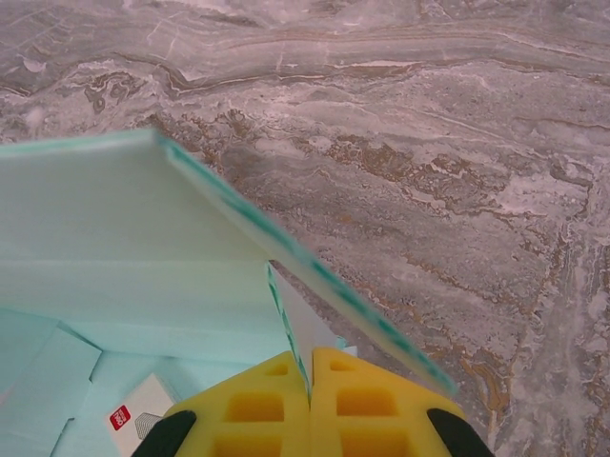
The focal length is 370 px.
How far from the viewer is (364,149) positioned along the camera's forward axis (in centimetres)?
26.6

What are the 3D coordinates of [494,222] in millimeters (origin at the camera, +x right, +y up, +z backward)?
(117, 4, -231)

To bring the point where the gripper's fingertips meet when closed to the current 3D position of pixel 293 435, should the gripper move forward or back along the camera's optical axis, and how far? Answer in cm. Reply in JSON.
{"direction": "back", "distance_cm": 3.6}

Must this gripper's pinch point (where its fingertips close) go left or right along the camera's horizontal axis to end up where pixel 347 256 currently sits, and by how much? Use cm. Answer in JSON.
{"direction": "right", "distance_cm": 2.4}

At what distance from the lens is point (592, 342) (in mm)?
194

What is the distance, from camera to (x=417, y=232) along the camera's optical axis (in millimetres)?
232

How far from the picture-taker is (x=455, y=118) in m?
0.271

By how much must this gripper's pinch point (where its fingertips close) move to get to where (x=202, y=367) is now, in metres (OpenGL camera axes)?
(-0.051, -0.031, -0.085)

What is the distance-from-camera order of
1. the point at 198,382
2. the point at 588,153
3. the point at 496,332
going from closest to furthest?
1. the point at 198,382
2. the point at 496,332
3. the point at 588,153

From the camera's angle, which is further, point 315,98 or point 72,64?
point 72,64

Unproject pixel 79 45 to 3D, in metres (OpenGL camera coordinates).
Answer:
(-0.219, 0.178, -0.356)

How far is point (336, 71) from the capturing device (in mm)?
304

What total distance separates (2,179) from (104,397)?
0.518ft

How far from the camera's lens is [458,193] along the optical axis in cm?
24.2

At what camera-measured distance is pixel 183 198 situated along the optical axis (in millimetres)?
65

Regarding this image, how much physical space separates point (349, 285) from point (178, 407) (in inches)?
6.39

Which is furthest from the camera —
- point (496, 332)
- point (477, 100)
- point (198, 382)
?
point (477, 100)

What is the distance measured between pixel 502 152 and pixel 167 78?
0.904 feet

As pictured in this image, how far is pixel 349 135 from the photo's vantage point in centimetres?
27.3

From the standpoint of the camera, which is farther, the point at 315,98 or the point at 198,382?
the point at 315,98

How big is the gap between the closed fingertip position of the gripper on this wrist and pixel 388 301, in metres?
0.130

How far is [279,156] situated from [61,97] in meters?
0.213

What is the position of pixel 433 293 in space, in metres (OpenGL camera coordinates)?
(0.073, -0.037, -0.214)

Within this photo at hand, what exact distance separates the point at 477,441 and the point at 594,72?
0.329 m

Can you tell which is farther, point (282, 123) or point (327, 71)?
point (327, 71)

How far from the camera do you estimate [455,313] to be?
0.682ft

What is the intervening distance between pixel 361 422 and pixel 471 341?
16.4cm
